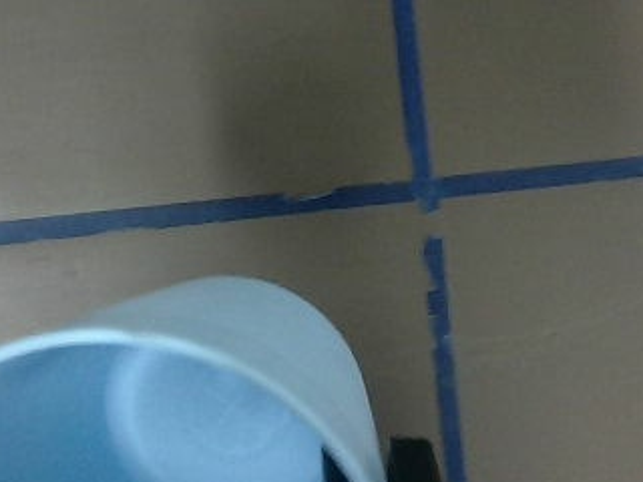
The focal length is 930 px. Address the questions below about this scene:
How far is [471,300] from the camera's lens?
0.424 metres

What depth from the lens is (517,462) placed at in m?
0.439

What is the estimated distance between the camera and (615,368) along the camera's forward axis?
0.440 metres

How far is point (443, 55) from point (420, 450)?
27.9 cm

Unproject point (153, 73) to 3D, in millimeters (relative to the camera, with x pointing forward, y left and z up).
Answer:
(386, 70, 70)

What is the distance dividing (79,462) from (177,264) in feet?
0.661

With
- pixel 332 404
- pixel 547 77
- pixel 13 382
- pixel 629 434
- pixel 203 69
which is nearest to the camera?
pixel 332 404

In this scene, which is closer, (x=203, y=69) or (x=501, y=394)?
(x=203, y=69)

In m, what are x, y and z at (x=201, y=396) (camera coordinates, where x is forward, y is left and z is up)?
(0.223, 0.028, -0.037)

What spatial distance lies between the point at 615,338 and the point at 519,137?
0.343 feet

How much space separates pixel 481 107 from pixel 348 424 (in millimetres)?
281

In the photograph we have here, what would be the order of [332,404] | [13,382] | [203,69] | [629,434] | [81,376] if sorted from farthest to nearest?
[629,434], [203,69], [81,376], [13,382], [332,404]

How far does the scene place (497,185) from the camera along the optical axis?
1.372ft

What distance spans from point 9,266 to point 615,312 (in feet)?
0.888

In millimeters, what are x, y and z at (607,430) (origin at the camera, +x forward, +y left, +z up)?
(444, -133, -88)

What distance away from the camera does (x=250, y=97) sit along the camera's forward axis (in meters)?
0.394

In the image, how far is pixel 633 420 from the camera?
1.461 ft

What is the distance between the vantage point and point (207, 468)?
22.3 centimetres

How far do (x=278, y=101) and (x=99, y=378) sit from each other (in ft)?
0.684

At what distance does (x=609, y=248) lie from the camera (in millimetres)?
431

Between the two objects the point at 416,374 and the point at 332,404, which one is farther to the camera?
the point at 416,374

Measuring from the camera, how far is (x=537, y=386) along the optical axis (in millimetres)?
435

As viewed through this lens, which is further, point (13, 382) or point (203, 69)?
point (203, 69)
